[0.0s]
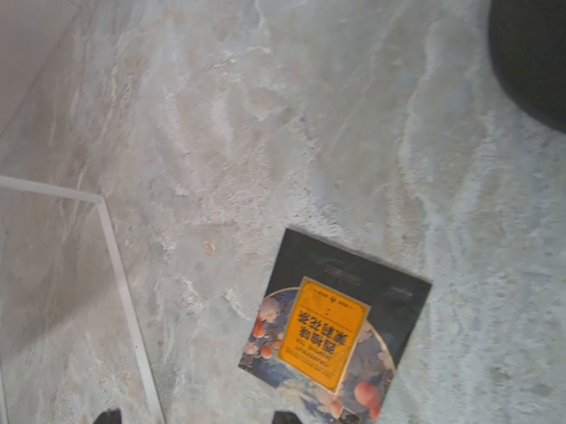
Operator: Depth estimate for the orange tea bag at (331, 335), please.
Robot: 20.2 cm or so.
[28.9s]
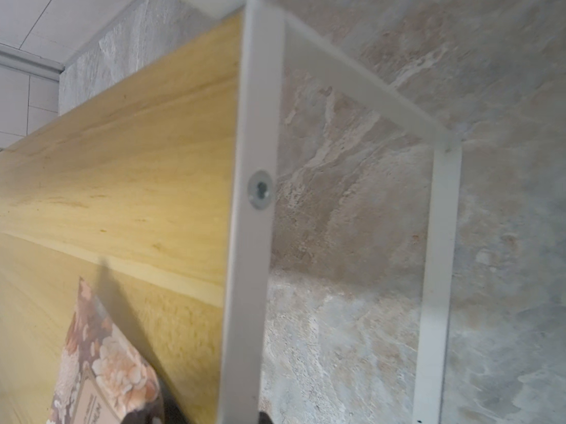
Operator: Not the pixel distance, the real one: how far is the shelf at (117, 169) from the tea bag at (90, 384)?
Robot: Roughly 7.1 cm.
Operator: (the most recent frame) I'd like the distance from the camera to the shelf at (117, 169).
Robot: I'd say 10.9 cm.
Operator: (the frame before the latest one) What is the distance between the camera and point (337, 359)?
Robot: About 20.0 cm.
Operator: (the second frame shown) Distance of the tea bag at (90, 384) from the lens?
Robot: It's 10.6 cm away.
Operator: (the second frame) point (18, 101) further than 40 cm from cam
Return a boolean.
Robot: true
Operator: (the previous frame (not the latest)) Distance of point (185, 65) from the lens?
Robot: Roughly 26.8 cm.
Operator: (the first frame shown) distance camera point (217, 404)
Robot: Looks like 23.1 cm.
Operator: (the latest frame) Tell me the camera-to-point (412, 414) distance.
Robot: Maybe 20.9 cm.
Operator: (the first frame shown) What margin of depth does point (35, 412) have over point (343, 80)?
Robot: Around 12.0 cm deeper.
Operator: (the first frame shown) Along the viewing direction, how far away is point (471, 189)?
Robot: Roughly 18.4 cm.
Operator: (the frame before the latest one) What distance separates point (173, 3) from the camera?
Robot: 28.0 cm.
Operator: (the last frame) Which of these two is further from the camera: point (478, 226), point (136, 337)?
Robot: Point (478, 226) is further.
